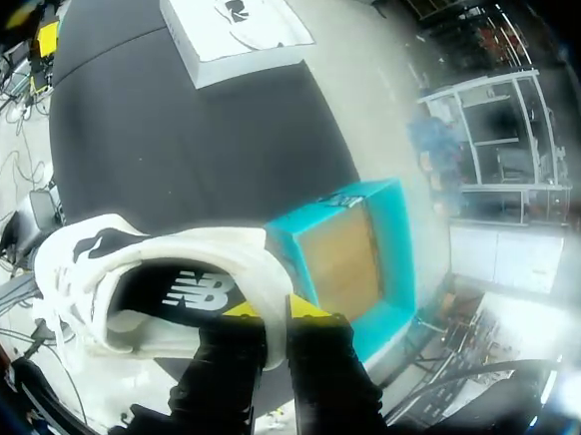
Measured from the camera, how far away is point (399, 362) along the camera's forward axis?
2.16 meters

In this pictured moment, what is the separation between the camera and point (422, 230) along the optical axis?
6.600 feet

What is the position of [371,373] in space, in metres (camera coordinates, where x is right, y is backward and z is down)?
(1.016, -1.897, 1.884)

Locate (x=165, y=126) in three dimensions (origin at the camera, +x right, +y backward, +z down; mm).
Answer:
(-256, -351, -190)

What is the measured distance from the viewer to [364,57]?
1605 mm

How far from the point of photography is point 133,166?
12.95 inches

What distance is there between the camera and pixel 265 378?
474mm

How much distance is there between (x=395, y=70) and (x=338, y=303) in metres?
2.60

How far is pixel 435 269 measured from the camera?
2245 mm

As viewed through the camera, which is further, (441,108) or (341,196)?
(441,108)

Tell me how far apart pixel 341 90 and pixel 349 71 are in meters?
0.29

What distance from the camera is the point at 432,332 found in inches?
93.70

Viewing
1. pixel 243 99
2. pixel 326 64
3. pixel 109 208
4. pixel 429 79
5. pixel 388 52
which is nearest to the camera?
pixel 109 208

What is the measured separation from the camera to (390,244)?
0.51 meters

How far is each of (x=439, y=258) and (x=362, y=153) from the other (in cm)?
190.2

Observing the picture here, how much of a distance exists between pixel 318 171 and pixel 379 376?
9.436 feet

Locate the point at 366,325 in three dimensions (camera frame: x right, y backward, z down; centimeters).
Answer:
(23.1, -54.1, 32.2)

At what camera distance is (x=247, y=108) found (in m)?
0.42

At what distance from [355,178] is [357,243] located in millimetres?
181

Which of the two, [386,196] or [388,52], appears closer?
[386,196]

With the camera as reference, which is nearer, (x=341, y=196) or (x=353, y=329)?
(x=341, y=196)

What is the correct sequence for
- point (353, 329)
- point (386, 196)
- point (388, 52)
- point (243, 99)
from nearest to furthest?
point (243, 99) → point (386, 196) → point (353, 329) → point (388, 52)

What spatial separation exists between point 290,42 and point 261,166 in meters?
0.33
